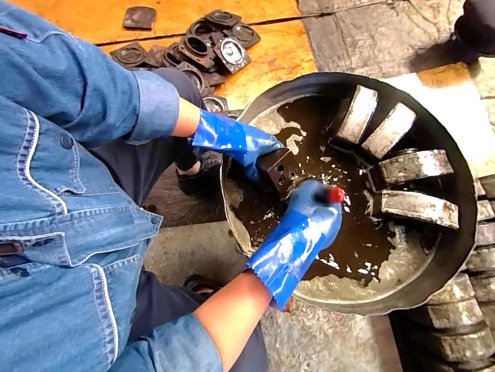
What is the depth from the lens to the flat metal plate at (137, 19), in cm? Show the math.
Edge pixels: (123, 18), (155, 18)
Actual size parallel to the image plane ≈ 18.5 cm
Size in the image = 155 − 123 = 32 px
Focal length ≈ 220 px
Depth = focal length × actual size / size in the image = 220 × 18.5 / 32 = 127.2 cm
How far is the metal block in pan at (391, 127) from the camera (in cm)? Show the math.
Edge pixels: (409, 109), (370, 154)
Actual size parallel to the image plane ≈ 15.2 cm
Size in the image = √((409 − 370)² + (154 − 109)²) = 60 px
Depth = focal length × actual size / size in the image = 220 × 15.2 / 60 = 55.7 cm
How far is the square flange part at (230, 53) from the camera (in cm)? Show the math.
Edge pixels: (221, 39), (242, 68)
Actual size parallel to the image plane ≈ 17.4 cm
Size in the image = √((242 − 221)² + (68 − 39)²) = 36 px
Depth = focal length × actual size / size in the image = 220 × 17.4 / 36 = 106.3 cm
